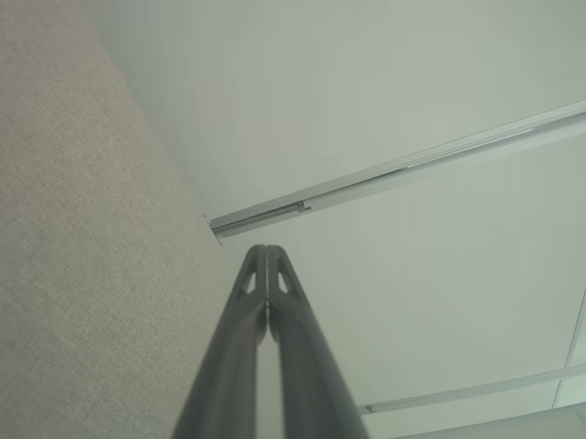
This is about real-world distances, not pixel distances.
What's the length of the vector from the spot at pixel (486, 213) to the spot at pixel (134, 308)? 33.5 inches
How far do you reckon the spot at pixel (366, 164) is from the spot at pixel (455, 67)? 10.1 inches
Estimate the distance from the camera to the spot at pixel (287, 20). 22.3 inches
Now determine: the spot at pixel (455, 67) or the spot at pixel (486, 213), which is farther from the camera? The spot at pixel (486, 213)
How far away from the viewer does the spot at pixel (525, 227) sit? 32.1 inches
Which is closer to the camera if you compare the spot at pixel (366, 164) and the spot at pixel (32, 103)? The spot at pixel (32, 103)
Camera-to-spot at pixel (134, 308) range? 8.6 inches
